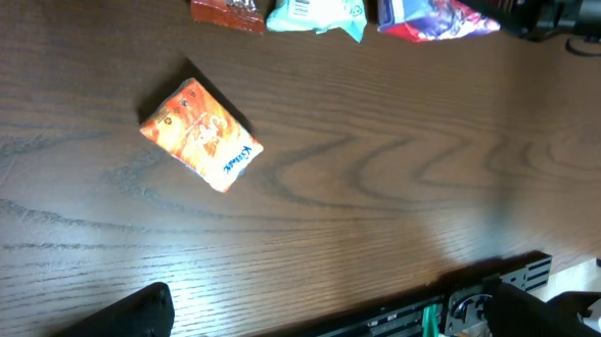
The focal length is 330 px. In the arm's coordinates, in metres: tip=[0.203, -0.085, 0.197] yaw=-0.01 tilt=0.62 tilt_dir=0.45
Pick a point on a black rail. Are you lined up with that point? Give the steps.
Black rail: at (394, 322)
Going straight down, the gripper lands at: (187, 182)
Error right in the image ≈ 0.226 m
Error up in the image ≈ -0.199 m
Image right, in the arm's axes = (cos(yaw), sin(yaw)) = (cos(-0.01), sin(-0.01)) = (1.000, -0.010)
Image up, in the arm's axes = (-sin(yaw), cos(yaw)) = (0.010, 1.000)
Move = error right · image right + error up · image up = 0.226 · (1.000, -0.010) + (-0.199) · (0.010, 1.000) = (0.224, -0.201) m
Goal = tip + move = (0.203, -0.085) + (0.224, -0.201) = (0.427, -0.286) m
Length of the move = √(0.224² + (-0.201)²) = 0.301 m
Lined up (within 0.02 m)? 0.301 ≥ 0.02, so no
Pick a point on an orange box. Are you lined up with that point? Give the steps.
Orange box: at (200, 135)
Going straight down, the gripper lands at: (187, 182)
Error right in the image ≈ 0.006 m
Error up in the image ≈ 0.039 m
Image right, in the arm's axes = (cos(yaw), sin(yaw)) = (cos(-0.01), sin(-0.01)) = (1.000, -0.010)
Image up, in the arm's axes = (-sin(yaw), cos(yaw)) = (0.010, 1.000)
Move = error right · image right + error up · image up = 0.006 · (1.000, -0.010) + 0.039 · (0.010, 1.000) = (0.006, 0.039) m
Goal = tip + move = (0.203, -0.085) + (0.006, 0.039) = (0.209, -0.046) m
Length of the move = √(0.006² + 0.039²) = 0.039 m
Lined up (within 0.02 m)? 0.039 ≥ 0.02, so no
